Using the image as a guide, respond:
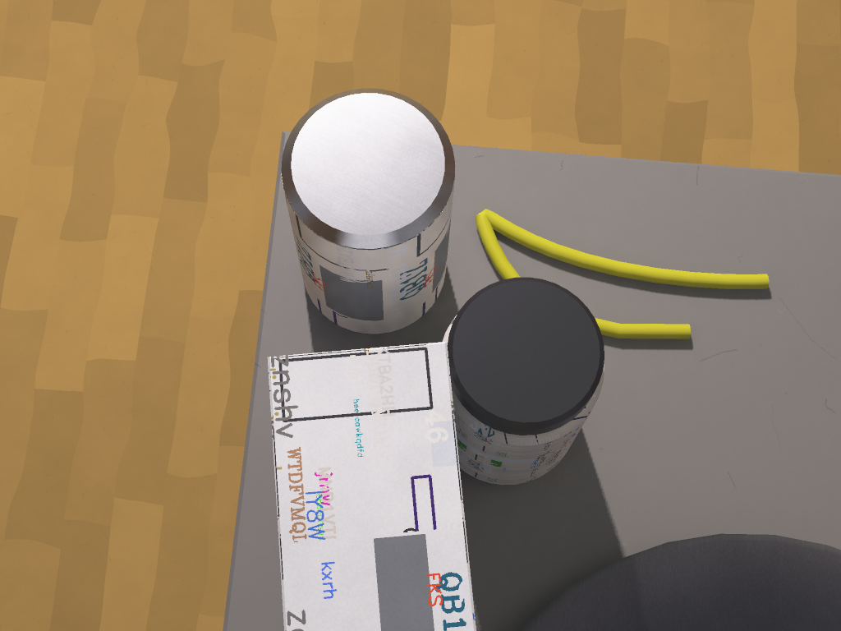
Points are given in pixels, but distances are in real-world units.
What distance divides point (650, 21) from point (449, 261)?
3.330ft

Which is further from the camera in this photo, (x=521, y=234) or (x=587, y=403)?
(x=521, y=234)

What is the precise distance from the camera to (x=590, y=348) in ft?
1.649

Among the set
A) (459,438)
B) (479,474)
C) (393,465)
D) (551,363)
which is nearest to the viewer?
(393,465)

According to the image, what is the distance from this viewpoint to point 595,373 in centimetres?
50.0

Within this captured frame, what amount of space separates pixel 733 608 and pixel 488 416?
15.9 cm

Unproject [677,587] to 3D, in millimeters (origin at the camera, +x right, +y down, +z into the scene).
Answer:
(109, 115, 573)

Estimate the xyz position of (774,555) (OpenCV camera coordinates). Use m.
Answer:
(0.150, 0.101, 0.576)

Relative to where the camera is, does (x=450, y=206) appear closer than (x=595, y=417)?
Yes

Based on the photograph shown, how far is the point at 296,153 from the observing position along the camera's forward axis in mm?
512

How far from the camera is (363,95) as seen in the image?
0.519m

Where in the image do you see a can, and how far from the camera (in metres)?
[370,207], 0.506 metres

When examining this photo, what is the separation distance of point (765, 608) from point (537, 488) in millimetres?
108

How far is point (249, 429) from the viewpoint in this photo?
606 millimetres

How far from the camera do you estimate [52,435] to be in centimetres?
141.1

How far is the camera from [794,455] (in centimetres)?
60.5

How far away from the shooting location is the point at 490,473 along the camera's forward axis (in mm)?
573

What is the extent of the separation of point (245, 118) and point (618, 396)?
3.233ft
